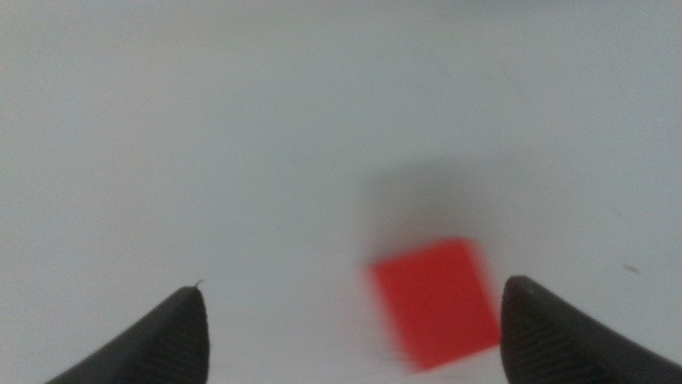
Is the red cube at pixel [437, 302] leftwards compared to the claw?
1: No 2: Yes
1
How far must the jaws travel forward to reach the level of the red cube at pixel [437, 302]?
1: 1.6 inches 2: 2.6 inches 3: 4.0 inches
3
